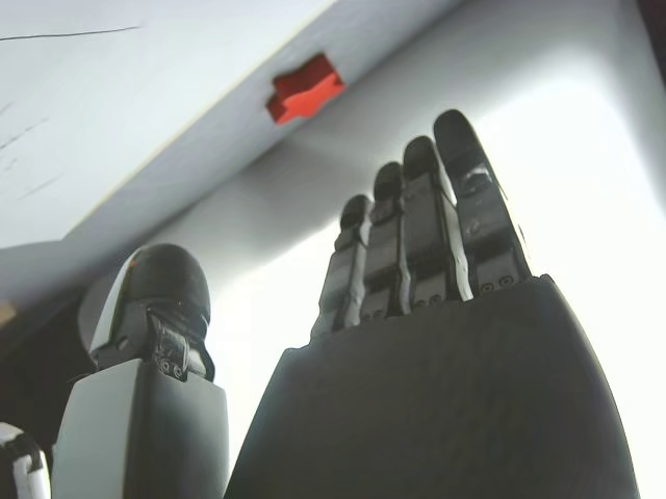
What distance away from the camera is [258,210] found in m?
0.38

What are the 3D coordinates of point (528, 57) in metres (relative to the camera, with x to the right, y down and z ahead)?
(0.139, -0.169, 0.276)

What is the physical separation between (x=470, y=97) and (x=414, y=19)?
0.255 ft

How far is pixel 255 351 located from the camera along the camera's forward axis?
1.355 ft

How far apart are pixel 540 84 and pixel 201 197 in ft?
1.13

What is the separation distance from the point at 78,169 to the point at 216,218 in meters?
0.21

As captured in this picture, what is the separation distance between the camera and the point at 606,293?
31.0 cm

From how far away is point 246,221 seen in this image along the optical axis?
1.249 ft

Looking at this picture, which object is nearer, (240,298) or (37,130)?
(37,130)

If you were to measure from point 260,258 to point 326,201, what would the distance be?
0.10 meters

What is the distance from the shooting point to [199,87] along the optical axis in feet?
0.58

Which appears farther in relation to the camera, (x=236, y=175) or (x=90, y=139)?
(x=236, y=175)

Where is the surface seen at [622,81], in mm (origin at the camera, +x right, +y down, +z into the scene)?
(214, -148, 269)

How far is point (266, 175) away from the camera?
36.6cm

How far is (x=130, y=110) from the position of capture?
0.16 metres

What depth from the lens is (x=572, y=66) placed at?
0.887ft

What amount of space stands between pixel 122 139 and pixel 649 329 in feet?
1.41

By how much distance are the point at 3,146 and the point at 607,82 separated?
1.249 feet

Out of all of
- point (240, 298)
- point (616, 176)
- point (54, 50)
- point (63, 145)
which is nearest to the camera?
point (54, 50)

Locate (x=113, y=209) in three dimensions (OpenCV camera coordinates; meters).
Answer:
(-0.188, -0.044, 0.265)

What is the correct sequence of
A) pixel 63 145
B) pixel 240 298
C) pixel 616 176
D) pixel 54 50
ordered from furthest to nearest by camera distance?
1. pixel 240 298
2. pixel 616 176
3. pixel 63 145
4. pixel 54 50

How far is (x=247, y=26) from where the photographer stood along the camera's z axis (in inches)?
5.94

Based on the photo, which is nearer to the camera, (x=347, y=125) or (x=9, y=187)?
(x=9, y=187)
